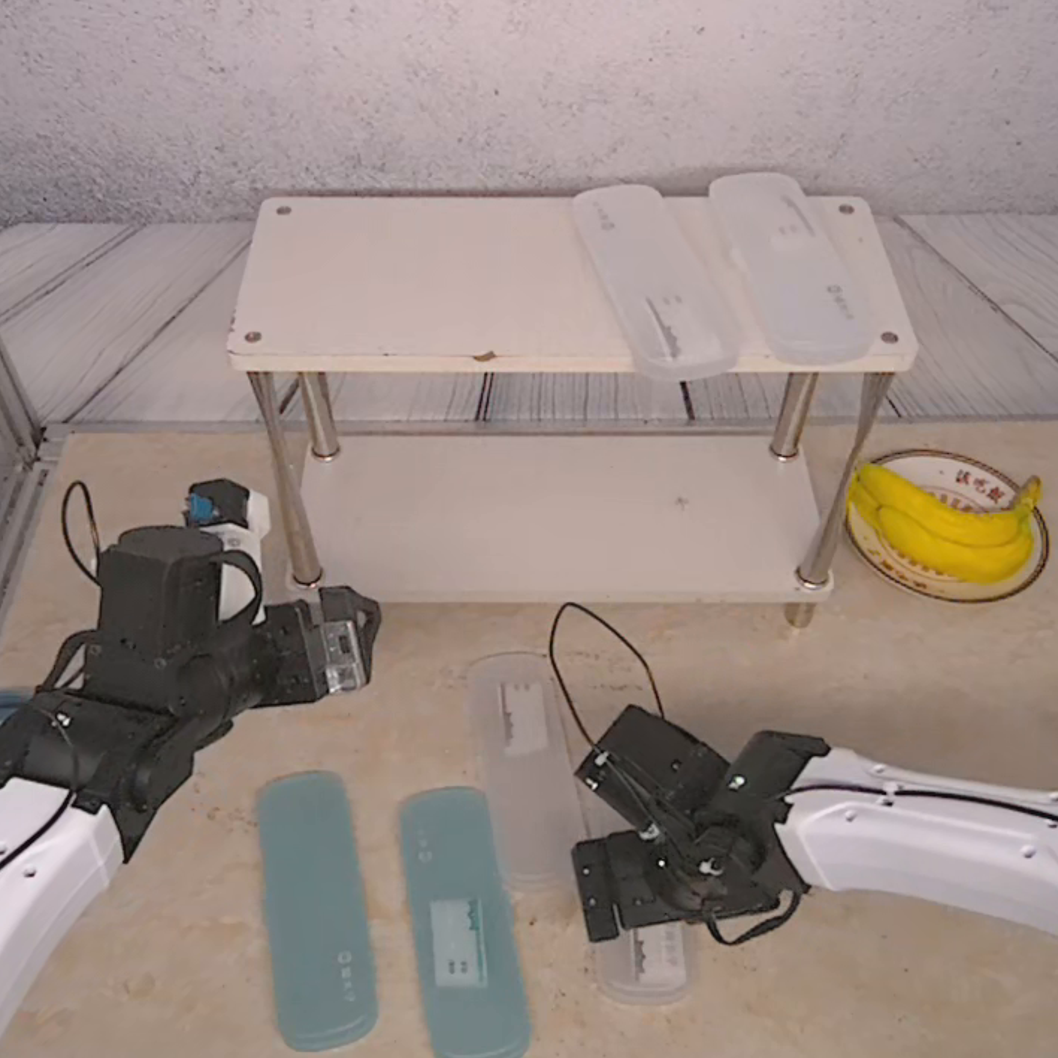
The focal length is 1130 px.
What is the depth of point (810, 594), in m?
1.022
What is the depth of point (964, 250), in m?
1.110
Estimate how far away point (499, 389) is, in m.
1.243
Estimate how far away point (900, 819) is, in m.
0.561
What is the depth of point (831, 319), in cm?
81.3
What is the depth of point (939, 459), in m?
1.182
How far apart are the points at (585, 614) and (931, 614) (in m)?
0.445
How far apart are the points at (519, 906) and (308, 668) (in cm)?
32.3
